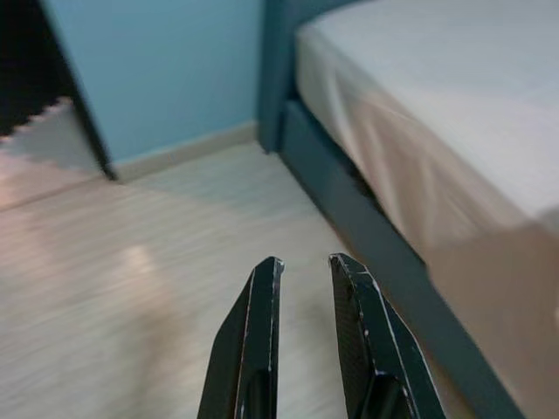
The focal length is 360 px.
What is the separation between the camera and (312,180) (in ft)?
3.042

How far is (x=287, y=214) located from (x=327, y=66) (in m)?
0.393

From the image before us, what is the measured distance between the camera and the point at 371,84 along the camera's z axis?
2.053 ft

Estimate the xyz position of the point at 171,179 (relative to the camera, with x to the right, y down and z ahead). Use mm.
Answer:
(-303, -77, 978)

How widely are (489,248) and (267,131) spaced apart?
0.657 meters

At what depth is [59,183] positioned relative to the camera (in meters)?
0.934

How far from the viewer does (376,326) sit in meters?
0.075

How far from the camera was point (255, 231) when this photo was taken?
0.915m

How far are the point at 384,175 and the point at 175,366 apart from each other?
58.2 cm

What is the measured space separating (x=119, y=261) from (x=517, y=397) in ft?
2.664

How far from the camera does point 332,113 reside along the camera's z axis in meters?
0.726

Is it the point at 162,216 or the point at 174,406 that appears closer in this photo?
the point at 174,406

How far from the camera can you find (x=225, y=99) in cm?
92.9

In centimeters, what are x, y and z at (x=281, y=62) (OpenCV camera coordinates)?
(-0.2, -33.5, 82.6)

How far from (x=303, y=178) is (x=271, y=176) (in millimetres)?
106

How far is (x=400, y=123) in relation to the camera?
590mm

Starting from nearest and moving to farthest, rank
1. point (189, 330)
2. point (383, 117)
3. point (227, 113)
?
point (383, 117) < point (189, 330) < point (227, 113)

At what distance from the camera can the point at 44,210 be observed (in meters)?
0.889

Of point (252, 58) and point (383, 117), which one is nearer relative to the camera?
point (383, 117)

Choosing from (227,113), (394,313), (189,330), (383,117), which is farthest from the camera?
(227,113)

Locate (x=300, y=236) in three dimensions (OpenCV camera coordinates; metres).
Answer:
(0.047, 0.073, 0.924)

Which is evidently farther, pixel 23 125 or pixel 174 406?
pixel 23 125

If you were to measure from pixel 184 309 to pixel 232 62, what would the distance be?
59.1cm
